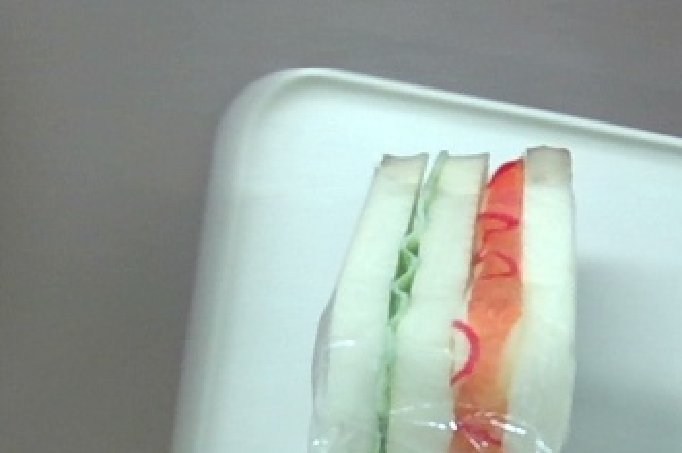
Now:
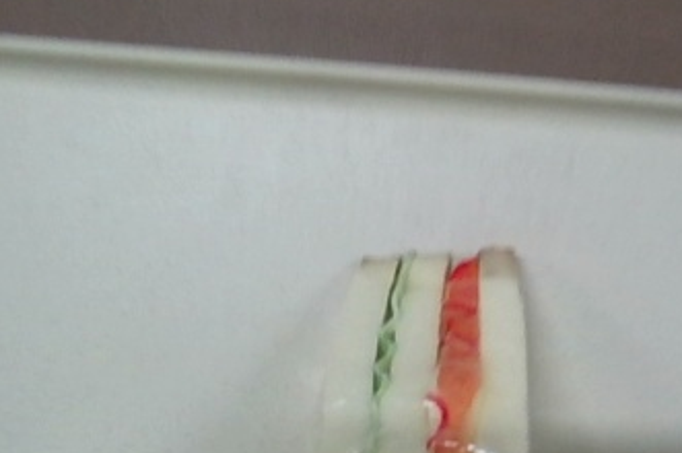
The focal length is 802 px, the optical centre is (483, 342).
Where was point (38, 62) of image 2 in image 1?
[430, 100]
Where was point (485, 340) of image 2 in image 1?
moved
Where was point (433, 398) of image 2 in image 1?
moved
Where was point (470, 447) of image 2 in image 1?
moved
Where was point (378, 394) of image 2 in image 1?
moved
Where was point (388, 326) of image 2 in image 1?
moved
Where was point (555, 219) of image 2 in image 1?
out of view
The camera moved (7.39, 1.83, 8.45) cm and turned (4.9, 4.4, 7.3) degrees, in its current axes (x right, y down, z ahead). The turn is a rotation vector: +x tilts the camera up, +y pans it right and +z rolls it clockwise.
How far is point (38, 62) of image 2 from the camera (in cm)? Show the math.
Match in image 1: (430, 100)
Lens distortion: small
Without the rotation = (430, 100) rotated by (-4.9, -4.4, -7.3) degrees = (344, 183)
Disparity in x = 344 − 38 = 306 px
Pixels from centre = 344 − 483 = -139 px
Depth = (focal length × move right − pixels from centre × move ahead) ÷ disparity = (802 × 7.39 − (-139) × 8.45) ÷ 306 = (5926.78 − (-1174.55)) ÷ 306 = 7101.33 ÷ 306 = 23.2 cm
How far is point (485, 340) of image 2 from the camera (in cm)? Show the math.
Match in image 1: it moved, so can't triangulate
Depth by eye ≈ 19.1 cm
